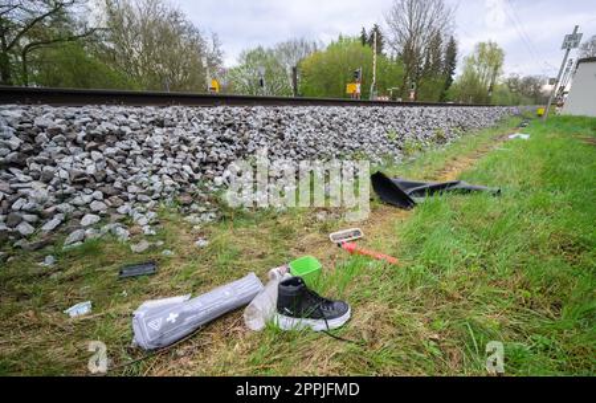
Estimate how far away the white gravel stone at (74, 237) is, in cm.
220.3
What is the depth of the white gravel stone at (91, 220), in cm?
235.8
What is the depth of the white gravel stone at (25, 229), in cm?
216.8
